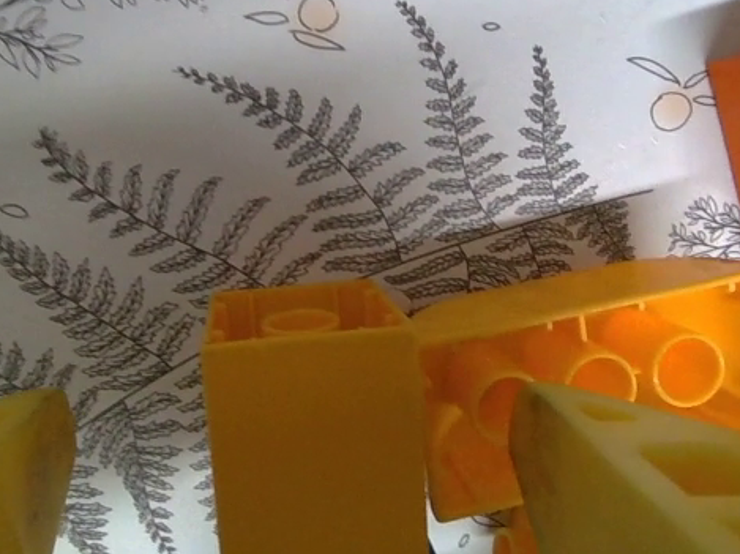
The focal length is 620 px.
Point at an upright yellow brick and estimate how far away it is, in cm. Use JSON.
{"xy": [314, 409], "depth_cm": 8.4}
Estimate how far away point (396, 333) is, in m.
0.085
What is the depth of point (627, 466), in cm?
6.6
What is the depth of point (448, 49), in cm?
11.8
